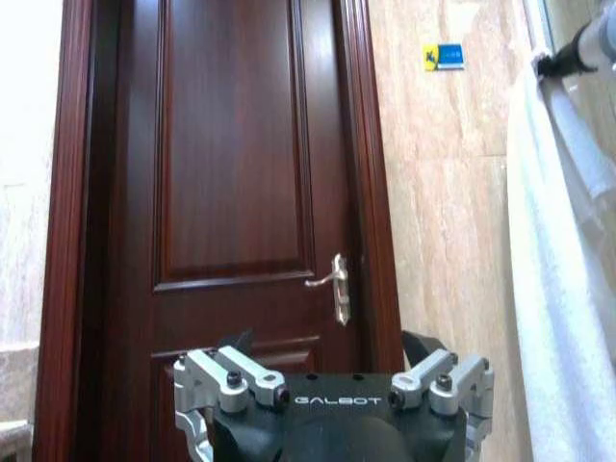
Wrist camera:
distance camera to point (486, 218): 85.0cm
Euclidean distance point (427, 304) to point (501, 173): 35.7cm
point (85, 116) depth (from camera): 78.7cm
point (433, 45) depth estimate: 93.1cm
